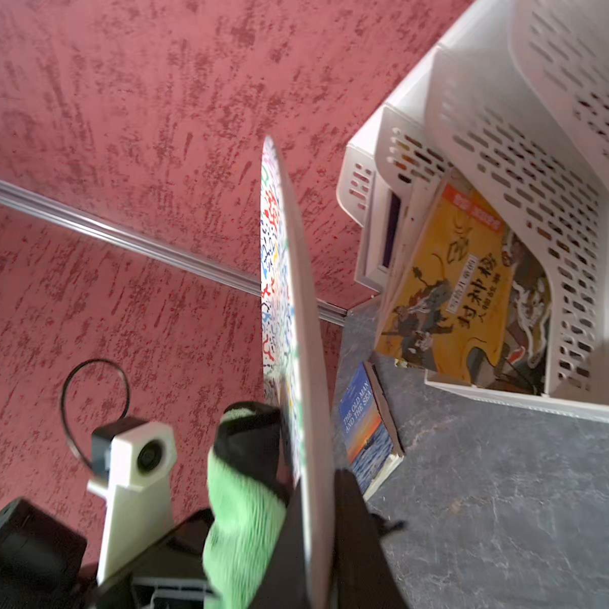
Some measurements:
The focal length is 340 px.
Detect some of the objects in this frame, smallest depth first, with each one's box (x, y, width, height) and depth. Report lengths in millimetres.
- yellow book: [376, 169, 175, 224], 355 mm
- blue book: [339, 362, 64, 137], 631 mm

